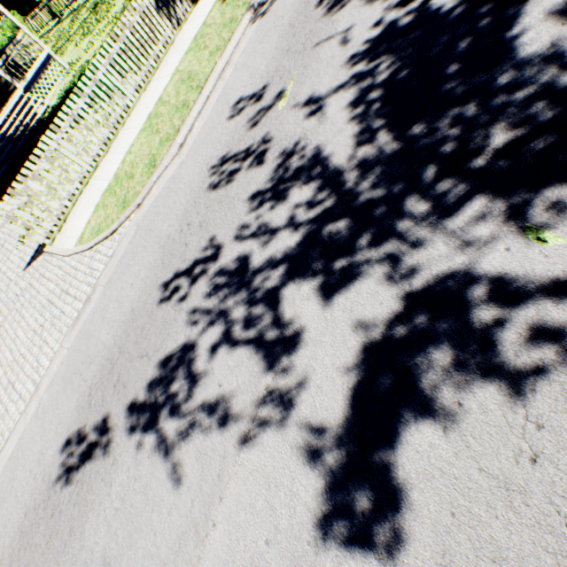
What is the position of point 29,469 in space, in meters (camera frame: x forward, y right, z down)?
(4.69, -4.20, 3.07)

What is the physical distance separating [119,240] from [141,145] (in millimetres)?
2717

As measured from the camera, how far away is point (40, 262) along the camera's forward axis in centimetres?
766

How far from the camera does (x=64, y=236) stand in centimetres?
734

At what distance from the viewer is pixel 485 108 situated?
319cm

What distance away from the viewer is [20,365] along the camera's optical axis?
6.03 m

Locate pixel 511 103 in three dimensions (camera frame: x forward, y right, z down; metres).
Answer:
(3.06, 2.47, -1.95)

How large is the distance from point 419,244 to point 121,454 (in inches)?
183

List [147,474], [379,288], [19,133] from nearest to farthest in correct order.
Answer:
[379,288]
[147,474]
[19,133]

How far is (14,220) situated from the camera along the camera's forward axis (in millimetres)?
7039

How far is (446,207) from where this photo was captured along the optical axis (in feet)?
9.83

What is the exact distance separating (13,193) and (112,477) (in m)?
7.14

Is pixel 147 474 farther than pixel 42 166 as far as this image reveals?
No

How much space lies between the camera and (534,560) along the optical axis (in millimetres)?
1880

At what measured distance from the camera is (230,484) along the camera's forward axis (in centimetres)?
302

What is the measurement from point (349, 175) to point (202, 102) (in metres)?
4.67

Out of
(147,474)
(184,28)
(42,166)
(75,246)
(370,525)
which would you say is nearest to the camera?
(370,525)

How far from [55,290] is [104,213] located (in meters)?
2.09

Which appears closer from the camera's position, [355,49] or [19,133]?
[355,49]

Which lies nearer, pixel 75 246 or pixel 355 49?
pixel 355 49

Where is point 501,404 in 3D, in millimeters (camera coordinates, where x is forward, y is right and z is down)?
(2232, 1720, 952)

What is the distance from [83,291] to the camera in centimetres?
591

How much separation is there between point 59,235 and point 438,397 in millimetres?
9138
